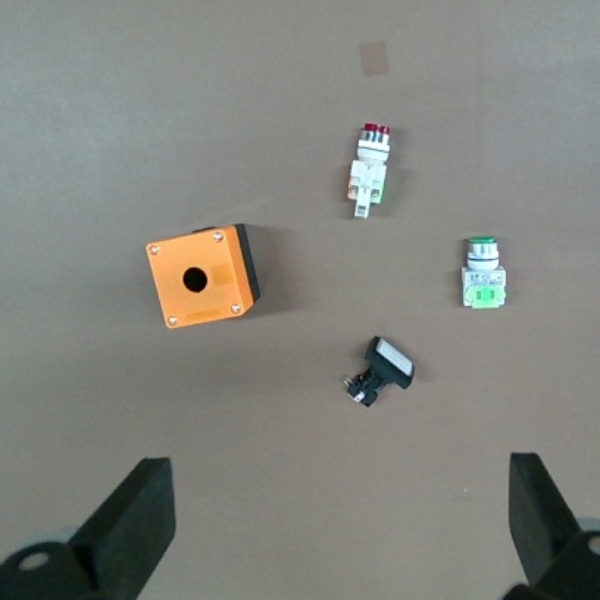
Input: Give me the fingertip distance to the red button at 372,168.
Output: About 367 millimeters straight-line.
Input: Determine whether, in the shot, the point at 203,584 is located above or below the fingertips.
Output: The point at 203,584 appears below the fingertips in the shot.
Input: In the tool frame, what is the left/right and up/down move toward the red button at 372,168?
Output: It's 2 millimeters to the right and 107 millimeters up in the gripper's frame.
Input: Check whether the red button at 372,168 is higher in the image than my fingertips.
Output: Yes.
